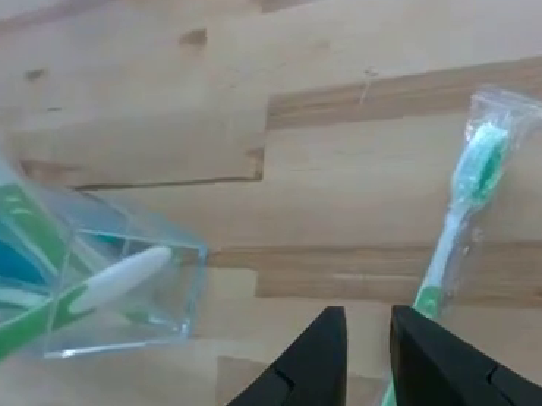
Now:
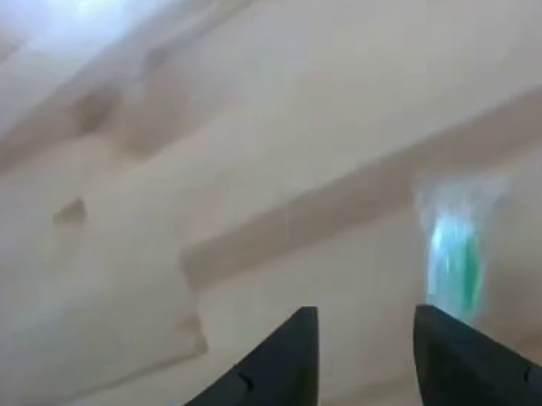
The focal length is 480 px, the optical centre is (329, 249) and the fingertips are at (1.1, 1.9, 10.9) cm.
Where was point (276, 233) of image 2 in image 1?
[350, 102]
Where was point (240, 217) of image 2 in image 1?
[327, 81]
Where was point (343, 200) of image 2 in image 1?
[414, 90]
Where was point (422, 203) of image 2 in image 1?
[476, 110]
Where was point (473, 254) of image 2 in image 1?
[497, 157]
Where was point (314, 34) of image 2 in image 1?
out of view
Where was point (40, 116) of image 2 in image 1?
out of view
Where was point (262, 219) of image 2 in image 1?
[344, 88]
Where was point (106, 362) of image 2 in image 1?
[180, 165]
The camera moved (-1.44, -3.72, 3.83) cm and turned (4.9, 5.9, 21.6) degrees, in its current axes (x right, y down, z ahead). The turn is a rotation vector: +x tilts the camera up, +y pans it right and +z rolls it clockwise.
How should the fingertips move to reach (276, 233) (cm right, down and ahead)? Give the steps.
Same point in image 1: (350, 102)
Lens distortion: small
Corrected for the turn = (350, 102) rotated by (-4.9, -5.9, -21.6) degrees = (255, 156)
Shift in y = 156 - 233 = -77 px
Pixels from centre = 156 - 249 = -93 px
Depth = (focal length × move down - pixels from centre × move ahead) / shift = (480 × (-3.72) - (-93) × 3.83) / (-77) = (-1785.6 - (-356.19)) / (-77) = -1429.41 / (-77) = 18.6 cm
Right of the camera = (x - centre x) × depth / focal length = (276 - 329) × 18.6 / 480 = -2.1 cm
Down from the camera = (y - centre y) × depth / focal length = (233 - 249) × 18.6 / 480 = -0.6 cm
From the fingertips = (right, down, depth) - fingertips = (-2.1, -0.6, 18.6) - (1.1, 1.9, 10.9) = (-3.2, -2.5, 7.7) cm
Between the fingers? no
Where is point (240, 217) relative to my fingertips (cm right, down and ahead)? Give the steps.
Same point in image 1: (327, 81)
Lens distortion: small
Corrected for the turn = (327, 81) rotated by (-4.9, -5.9, -21.6) degrees = (226, 145)
Shift in y = 145 - 217 = -72 px
Pixels from centre = 145 - 249 = -104 px
Depth = (focal length × move down - pixels from centre × move ahead) / shift = (480 × (-3.72) - (-104) × 3.83) / (-72) = (-1785.6 - (-398.32)) / (-72) = -1387.28 / (-72) = 19.3 cm
Right of the camera = (x - centre x) × depth / focal length = (240 - 329) × 19.3 / 480 = -3.6 cm
Down from the camera = (y - centre y) × depth / focal length = (217 - 249) × 19.3 / 480 = -1.3 cm
From the fingertips = (right, down, depth) - fingertips = (-3.6, -1.3, 19.3) - (1.1, 1.9, 10.9) = (-4.7, -3.2, 8.4) cm
Between the fingers? no
